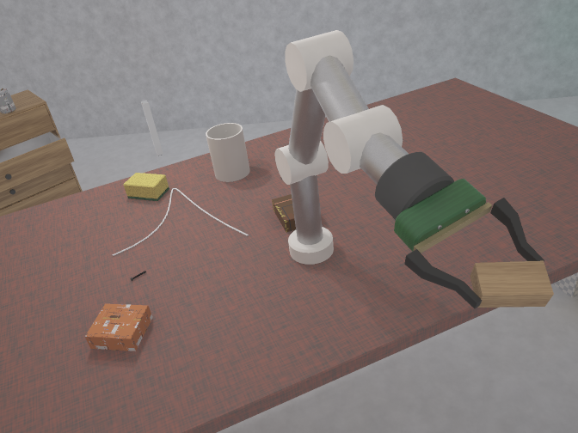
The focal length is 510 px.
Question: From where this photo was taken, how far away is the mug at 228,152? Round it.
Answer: 117 centimeters

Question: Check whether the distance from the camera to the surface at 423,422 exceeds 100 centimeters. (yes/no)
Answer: yes

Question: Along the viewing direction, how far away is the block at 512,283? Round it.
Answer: 46 centimeters

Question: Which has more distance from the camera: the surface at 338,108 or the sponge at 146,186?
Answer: the sponge at 146,186

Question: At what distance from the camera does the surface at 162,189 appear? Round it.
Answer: 119 centimeters

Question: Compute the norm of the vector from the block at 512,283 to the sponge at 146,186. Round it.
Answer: 89 centimeters

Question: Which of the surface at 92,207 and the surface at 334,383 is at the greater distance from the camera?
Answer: the surface at 334,383

